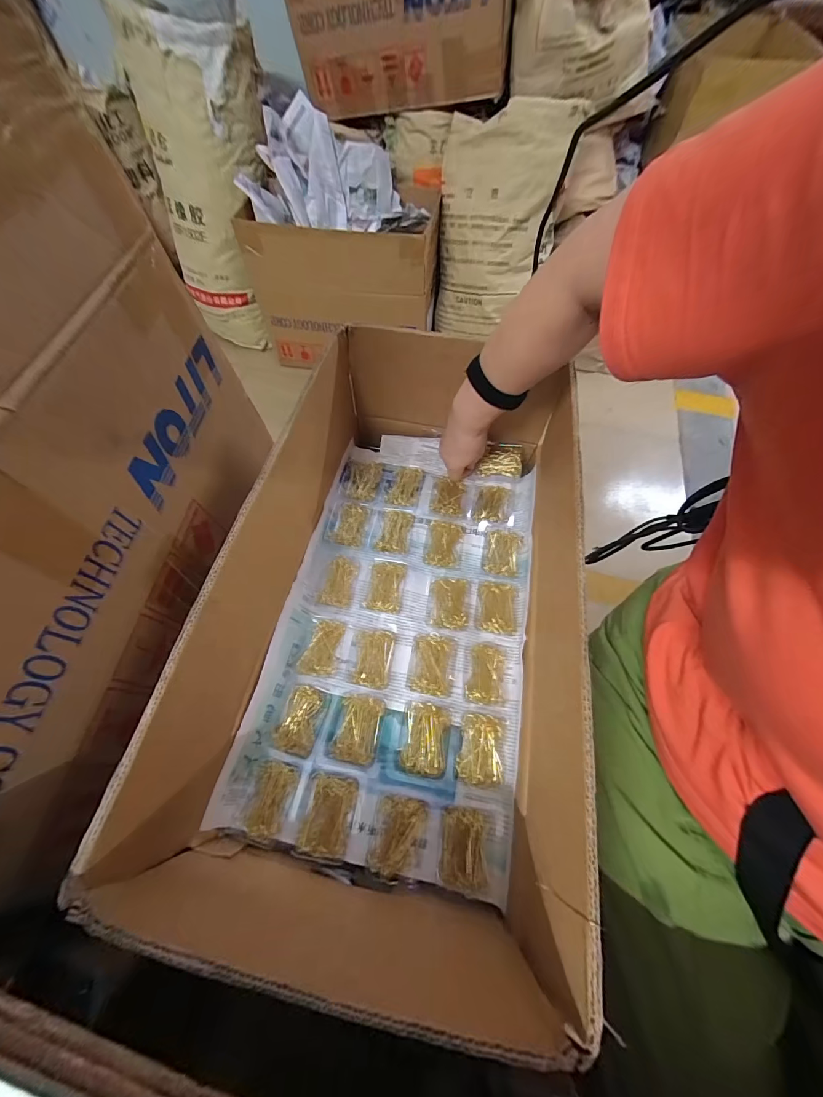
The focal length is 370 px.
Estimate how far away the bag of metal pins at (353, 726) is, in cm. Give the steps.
Edges: (366, 695), (349, 764)
Actual size ~ 8.4 cm
Size in pixels = sqrt((366 - 349)**2 + (764 - 695)**2) = 71 px
Distance from the camera = focal length * actual size / size in pixels = 370 * 8.4 / 71 = 43.8 cm
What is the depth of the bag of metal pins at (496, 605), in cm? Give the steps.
Edges: (496, 582), (496, 633)
Actual size ~ 7.0 cm
Size in pixels = 633 - 582 = 51 px
Distance from the camera = focal length * actual size / size in pixels = 370 * 7.0 / 51 = 50.8 cm
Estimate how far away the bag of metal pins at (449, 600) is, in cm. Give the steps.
Edges: (449, 577), (449, 629)
Actual size ~ 7.2 cm
Size in pixels = 629 - 577 = 52 px
Distance from the camera = focal length * actual size / size in pixels = 370 * 7.2 / 52 = 51.2 cm
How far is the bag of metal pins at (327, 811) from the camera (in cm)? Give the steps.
Edges: (337, 774), (317, 859)
Actual size ~ 9.3 cm
Size in pixels = sqrt((337 - 317)**2 + (859 - 774)**2) = 87 px
Distance from the camera = focal length * actual size / size in pixels = 370 * 9.3 / 87 = 39.6 cm
